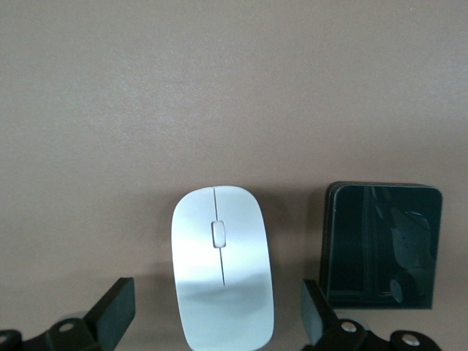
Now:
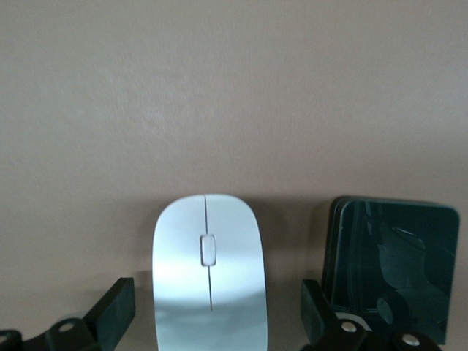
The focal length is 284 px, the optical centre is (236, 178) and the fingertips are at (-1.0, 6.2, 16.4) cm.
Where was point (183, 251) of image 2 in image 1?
[198, 236]
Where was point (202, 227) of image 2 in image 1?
[213, 215]
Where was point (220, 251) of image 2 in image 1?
[229, 236]
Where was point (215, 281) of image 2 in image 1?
[226, 261]
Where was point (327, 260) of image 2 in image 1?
[324, 240]
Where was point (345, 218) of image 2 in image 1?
[338, 201]
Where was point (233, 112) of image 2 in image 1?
[235, 112]
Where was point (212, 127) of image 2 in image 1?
[217, 126]
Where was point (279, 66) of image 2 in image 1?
[274, 68]
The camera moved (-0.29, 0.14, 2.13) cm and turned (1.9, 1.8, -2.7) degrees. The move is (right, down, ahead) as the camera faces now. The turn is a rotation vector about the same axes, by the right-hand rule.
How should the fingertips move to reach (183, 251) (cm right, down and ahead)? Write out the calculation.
In image 1: (198, 236)
Lens distortion: small
Without the rotation = (198, 236) rotated by (-1.9, -1.8, 2.7) degrees = (186, 244)
Parallax in y = 244 - 251 = -7 px, too small to triangulate
Estimated depth ≈ 14.5 cm
Right of the camera = (x - centre x) · depth / focal length = (183 - 236) · 14.5 / 284 = -2.7 cm
Down from the camera = (y - centre y) · depth / focal length = (251 - 178) · 14.5 / 284 = 3.7 cm
Offset = (right, down, depth) - fingertips = (-2.7, 3.7, 14.5) - (-1.0, 6.2, 16.4) = (-1.7, -2.5, -1.9) cm
Would the fingertips close on that exact spot? no
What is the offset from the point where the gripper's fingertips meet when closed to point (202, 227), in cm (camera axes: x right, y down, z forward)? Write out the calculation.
In image 1: (213, 215)
Lens distortion: small
Without the rotation = (213, 215) rotated by (-1.9, -1.8, 2.7) degrees = (202, 223)
Parallax in y = 223 - 227 = -4 px, too small to triangulate
Estimated depth ≈ 14.7 cm
Right of the camera = (x - centre x) · depth / focal length = (202 - 236) · 14.7 / 284 = -1.8 cm
Down from the camera = (y - centre y) · depth / focal length = (227 - 178) · 14.7 / 284 = 2.5 cm
Offset = (right, down, depth) - fingertips = (-1.8, 2.5, 14.7) - (-1.0, 6.2, 16.4) = (-0.8, -3.7, -1.7) cm
Would the fingertips close on that exact spot? no
